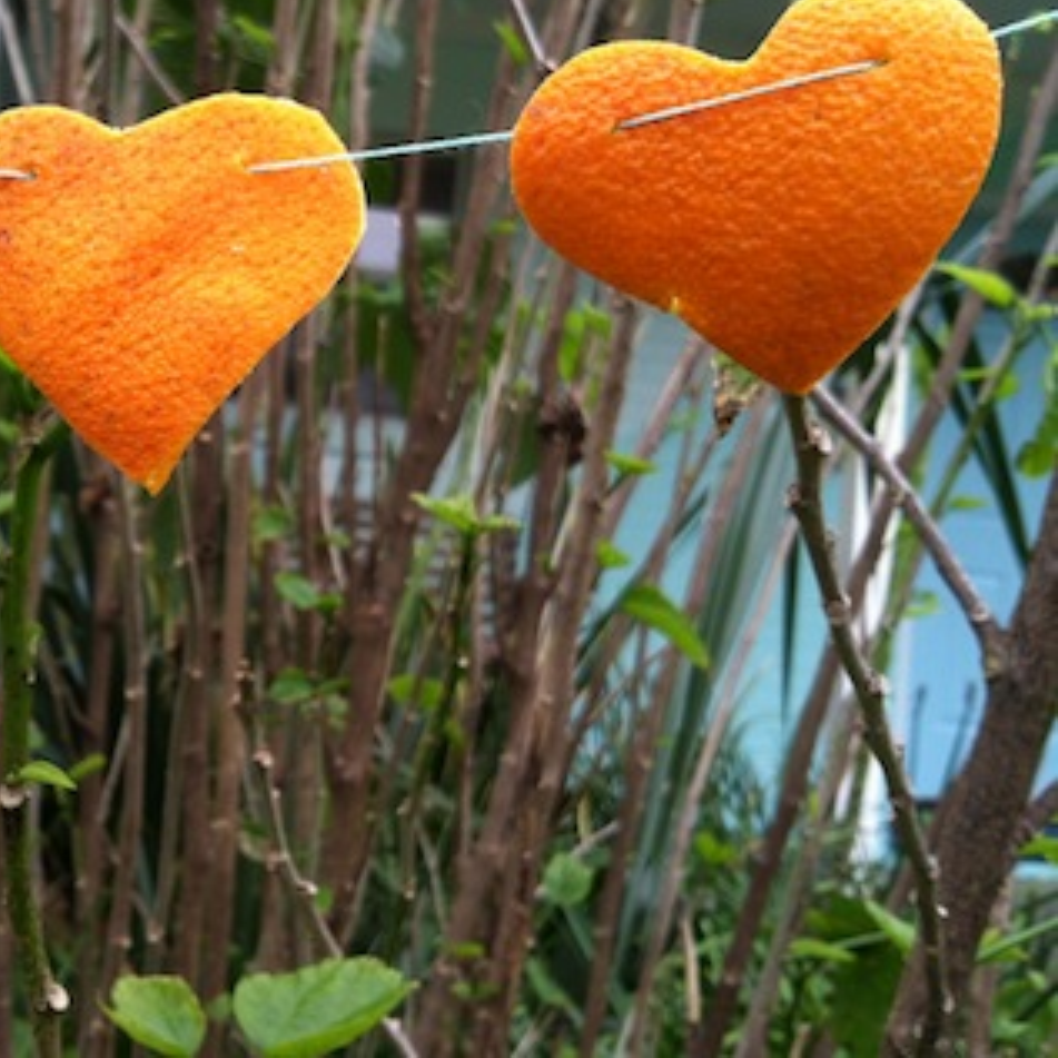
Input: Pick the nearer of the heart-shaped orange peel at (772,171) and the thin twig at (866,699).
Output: I'd say the heart-shaped orange peel.
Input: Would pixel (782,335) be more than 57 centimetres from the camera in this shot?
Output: No
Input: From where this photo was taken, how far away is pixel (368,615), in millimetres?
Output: The depth is 692 millimetres.
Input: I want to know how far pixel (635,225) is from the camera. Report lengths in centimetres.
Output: Around 37.3 centimetres.
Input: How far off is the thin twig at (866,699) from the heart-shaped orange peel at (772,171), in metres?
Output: The distance is about 0.104 metres.
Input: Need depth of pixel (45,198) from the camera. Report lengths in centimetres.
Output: 38.8 centimetres from the camera.
